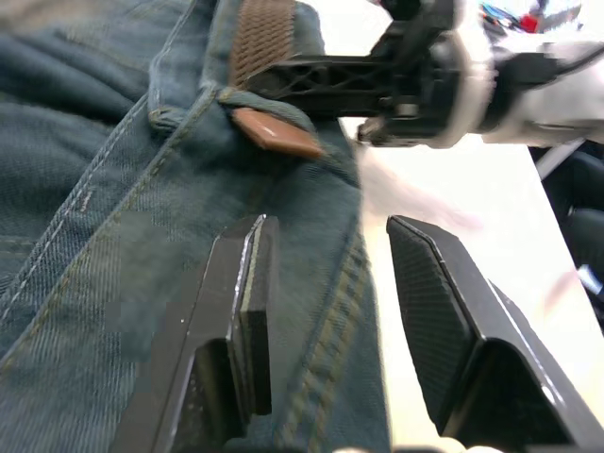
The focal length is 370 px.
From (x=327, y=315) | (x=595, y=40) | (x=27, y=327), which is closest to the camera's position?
(x=27, y=327)

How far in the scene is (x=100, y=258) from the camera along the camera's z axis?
0.107m

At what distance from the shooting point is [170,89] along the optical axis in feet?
0.536

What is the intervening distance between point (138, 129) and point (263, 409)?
0.113 meters

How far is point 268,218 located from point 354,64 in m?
0.120

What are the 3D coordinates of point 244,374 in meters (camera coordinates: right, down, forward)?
(-0.009, 0.025, 0.062)

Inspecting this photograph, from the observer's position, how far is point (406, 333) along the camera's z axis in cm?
8.5

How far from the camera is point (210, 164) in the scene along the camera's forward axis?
0.148m

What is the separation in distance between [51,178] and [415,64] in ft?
0.523

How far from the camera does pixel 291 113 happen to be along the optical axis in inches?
6.67

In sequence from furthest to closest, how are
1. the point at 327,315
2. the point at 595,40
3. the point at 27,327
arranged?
the point at 595,40
the point at 327,315
the point at 27,327

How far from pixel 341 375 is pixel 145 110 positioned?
0.398 ft

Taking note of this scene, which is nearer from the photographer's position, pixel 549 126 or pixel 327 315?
pixel 327 315

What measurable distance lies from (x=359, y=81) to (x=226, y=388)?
0.524ft

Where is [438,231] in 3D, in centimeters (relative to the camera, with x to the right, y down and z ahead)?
(3.1, 0.2, 8.1)

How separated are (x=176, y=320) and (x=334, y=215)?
0.105 metres

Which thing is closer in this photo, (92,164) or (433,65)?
(92,164)

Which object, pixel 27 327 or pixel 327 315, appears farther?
pixel 327 315

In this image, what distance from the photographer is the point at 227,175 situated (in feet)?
0.498

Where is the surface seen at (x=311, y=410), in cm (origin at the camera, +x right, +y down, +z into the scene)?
(0.4, 5.5, 10.9)

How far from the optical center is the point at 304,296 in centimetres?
13.3

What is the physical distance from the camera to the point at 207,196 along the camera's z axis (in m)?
0.141

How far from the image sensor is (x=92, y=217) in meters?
0.113
